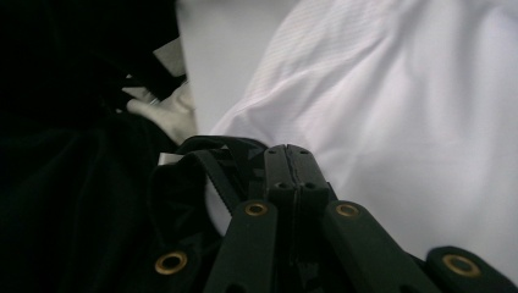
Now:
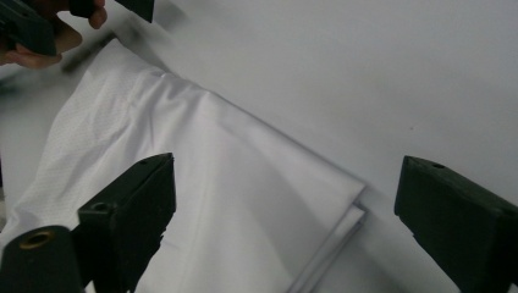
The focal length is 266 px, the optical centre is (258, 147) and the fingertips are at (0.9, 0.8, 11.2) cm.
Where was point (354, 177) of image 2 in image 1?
out of view
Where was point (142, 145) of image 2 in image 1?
[391, 70]
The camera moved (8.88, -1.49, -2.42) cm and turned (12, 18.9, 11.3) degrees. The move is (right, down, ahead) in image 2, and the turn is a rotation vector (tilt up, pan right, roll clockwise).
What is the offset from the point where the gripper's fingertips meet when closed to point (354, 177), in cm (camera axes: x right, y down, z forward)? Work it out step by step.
Match in image 1: out of view, so can't triangulate
Estimated depth ≈ 13.2 cm
Right of the camera = (x - centre x) × depth / focal length = (354 - 258) × 13.2 / 266 = 4.8 cm
Down from the camera = (y - centre y) × depth / focal length = (177 - 147) × 13.2 / 266 = 1.5 cm
Offset = (right, down, depth) - fingertips = (4.8, 1.5, 13.2) - (0.9, 0.8, 11.2) = (3.9, 0.7, 2.0) cm
Is that point where the fingertips would close? no
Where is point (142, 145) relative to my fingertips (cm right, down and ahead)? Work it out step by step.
Match in image 1: (391, 70)
Lens distortion: small
Without the rotation = (391, 70) rotated by (-12, -18.9, -11.3) degrees = (281, 119)
Shift in x = 281 - 142 = 139 px
Pixels from centre = 281 - 258 = 23 px
Depth = (focal length × move right - pixels from centre × move ahead) / shift = (266 × 8.88 - 23 × (-2.42)) / 139 = (2362.08 - (-55.66)) / 139 = 2417.74 / 139 = 17.4 cm
Right of the camera = (x - centre x) × depth / focal length = (142 - 258) × 17.4 / 266 = -7.6 cm
Down from the camera = (y - centre y) × depth / focal length = (145 - 147) × 17.4 / 266 = -0.1 cm
Offset = (right, down, depth) - fingertips = (-7.6, -0.1, 17.4) - (0.9, 0.8, 11.2) = (-8.5, -0.9, 6.2) cm
Is that point where the fingertips would close? no
